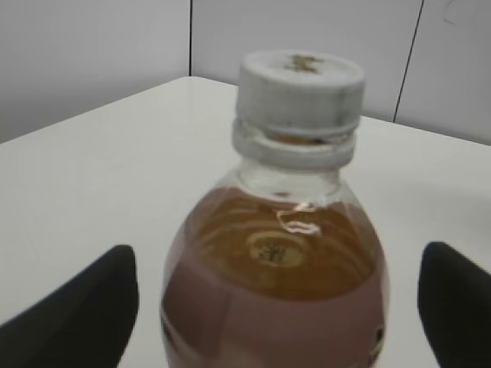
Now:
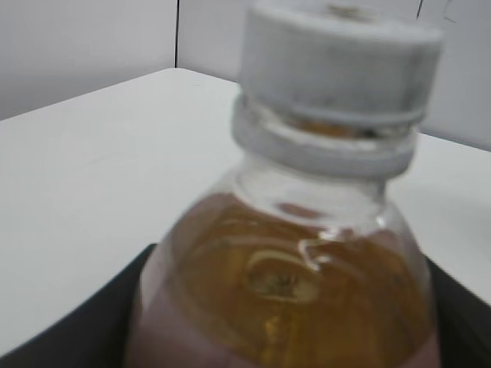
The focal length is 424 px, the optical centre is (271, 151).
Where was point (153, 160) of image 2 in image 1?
[171, 163]
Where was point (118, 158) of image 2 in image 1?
[139, 161]
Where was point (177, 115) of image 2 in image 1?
[191, 121]
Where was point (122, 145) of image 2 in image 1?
[142, 150]
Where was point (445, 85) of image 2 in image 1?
[445, 83]
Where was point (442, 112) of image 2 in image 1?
[443, 110]
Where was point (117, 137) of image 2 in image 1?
[137, 142]
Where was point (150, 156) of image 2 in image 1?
[168, 159]
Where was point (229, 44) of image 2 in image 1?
[239, 52]
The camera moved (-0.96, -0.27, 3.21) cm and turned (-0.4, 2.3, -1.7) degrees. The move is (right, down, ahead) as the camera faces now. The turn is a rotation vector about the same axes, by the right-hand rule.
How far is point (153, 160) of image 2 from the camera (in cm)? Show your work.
In image 1: (171, 163)
Lens distortion: small
Corrected for the turn = (171, 163) rotated by (0.4, -2.3, 1.7) degrees = (153, 157)
Disparity in y = 157 − 160 = -3 px, too small to triangulate
Depth by eye ≈ 39.8 cm
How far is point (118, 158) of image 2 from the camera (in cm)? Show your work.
In image 1: (139, 161)
Lens distortion: small
Corrected for the turn = (139, 161) rotated by (0.4, -2.3, 1.7) degrees = (120, 154)
Disparity in y = 154 − 158 = -4 px, too small to triangulate
Depth by eye ≈ 38.8 cm
